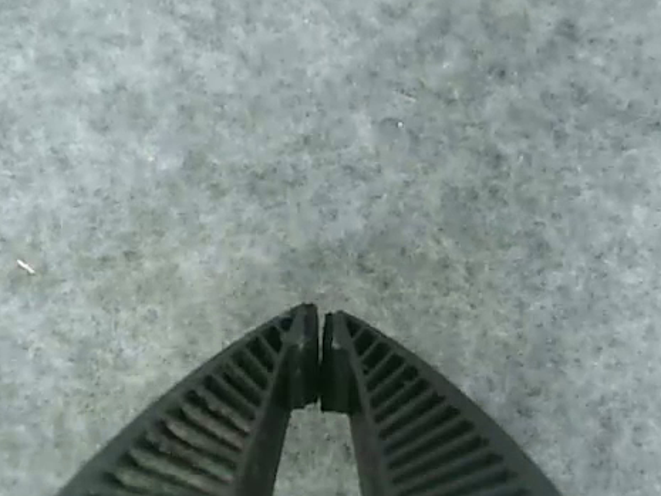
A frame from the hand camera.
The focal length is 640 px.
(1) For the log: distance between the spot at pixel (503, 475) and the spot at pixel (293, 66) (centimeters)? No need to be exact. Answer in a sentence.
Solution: A string stretched from the spot at pixel (503, 475) to the spot at pixel (293, 66) would measure 10cm.
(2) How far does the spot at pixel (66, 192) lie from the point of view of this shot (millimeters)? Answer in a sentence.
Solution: Measured from the camera, the spot at pixel (66, 192) is 141mm away.
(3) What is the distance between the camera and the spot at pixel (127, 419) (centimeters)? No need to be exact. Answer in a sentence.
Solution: In camera coordinates, the spot at pixel (127, 419) has a depth of 14cm.
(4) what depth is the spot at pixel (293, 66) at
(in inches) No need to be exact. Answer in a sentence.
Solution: Measured from the camera, the spot at pixel (293, 66) is 6in away.
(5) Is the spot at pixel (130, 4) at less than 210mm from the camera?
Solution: yes
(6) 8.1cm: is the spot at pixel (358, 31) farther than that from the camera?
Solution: yes
